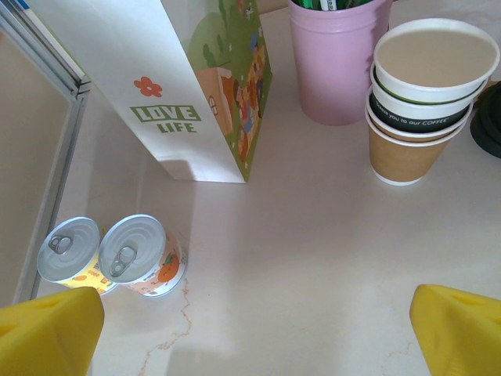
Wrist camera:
Input: Which side of the image has the small round container near (66, 262) in it, right or left?
Output: left
Input: If you covered the half of the photo that doesn't show the small tin near (142, 258), which half would stay visible, right or left?
Output: left
